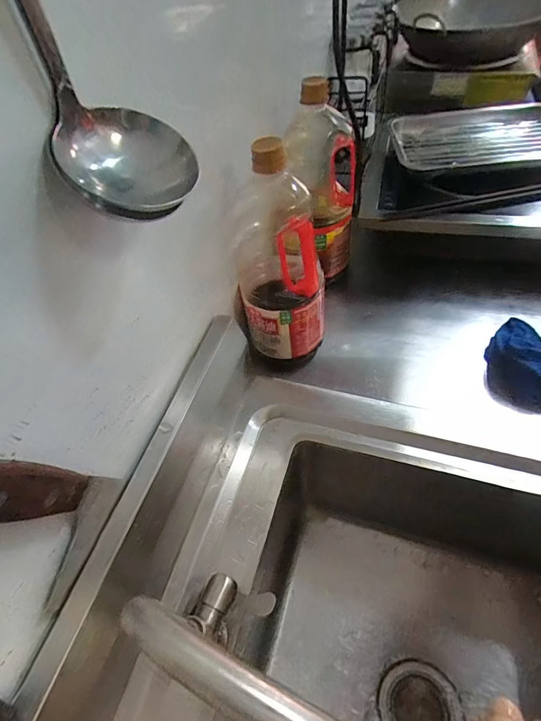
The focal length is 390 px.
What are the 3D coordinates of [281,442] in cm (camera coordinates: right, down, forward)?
(1.4, 10.2, 48.8)

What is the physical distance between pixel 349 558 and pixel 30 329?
0.605 m

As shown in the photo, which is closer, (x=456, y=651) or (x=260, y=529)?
(x=260, y=529)

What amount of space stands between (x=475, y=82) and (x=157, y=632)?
4.172 feet

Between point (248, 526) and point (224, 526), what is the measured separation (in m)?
0.027

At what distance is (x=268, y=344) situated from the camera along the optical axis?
0.548 metres

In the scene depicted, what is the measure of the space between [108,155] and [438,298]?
552mm

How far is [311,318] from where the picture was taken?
510mm

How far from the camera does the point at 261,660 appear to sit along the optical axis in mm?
563

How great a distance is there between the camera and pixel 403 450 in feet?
1.527

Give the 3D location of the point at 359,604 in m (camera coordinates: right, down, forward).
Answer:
(0.140, 0.380, 0.612)

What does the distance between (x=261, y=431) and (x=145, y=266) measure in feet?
0.779

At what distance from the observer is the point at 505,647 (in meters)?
0.559

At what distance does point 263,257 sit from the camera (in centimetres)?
52.0

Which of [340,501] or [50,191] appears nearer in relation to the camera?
[50,191]

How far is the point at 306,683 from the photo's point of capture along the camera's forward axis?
558mm

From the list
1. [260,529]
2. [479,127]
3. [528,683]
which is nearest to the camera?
[260,529]

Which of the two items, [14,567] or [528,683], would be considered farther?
[528,683]

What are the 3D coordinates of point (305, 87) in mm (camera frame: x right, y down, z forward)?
(41, -320, 459)

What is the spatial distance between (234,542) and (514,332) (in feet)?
1.521

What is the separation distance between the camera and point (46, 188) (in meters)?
0.220

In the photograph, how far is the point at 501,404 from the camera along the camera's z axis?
54.6cm

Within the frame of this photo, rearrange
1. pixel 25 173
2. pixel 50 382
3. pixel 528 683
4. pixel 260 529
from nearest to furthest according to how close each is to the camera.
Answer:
pixel 25 173, pixel 50 382, pixel 260 529, pixel 528 683
